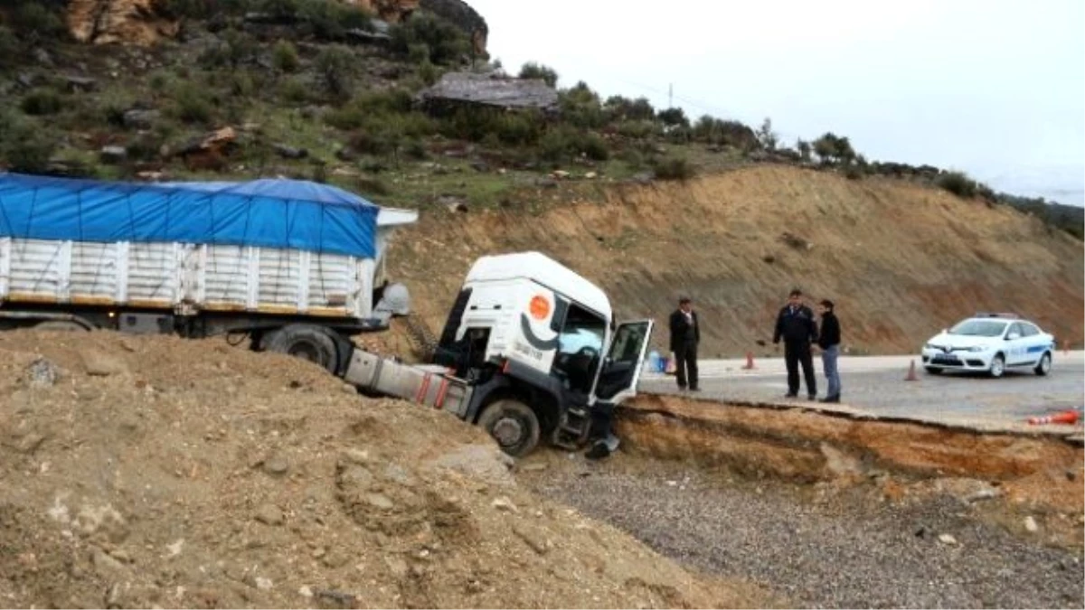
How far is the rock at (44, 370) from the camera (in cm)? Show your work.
Edge pixels: (26, 372), (58, 372)
Real span: about 21.8 cm
Span in the image = 58 - 26 = 32 px
Focal length: about 1070 px
Depth = focal length * real span / span in the image = 1070 * 21.8 / 32 = 728.9 cm
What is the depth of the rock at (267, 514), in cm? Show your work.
Edge pixels: (254, 515), (284, 515)
Real span: about 18.1 cm
Span in the image = 284 - 254 = 30 px
Depth = focal length * real span / span in the image = 1070 * 18.1 / 30 = 645.6 cm
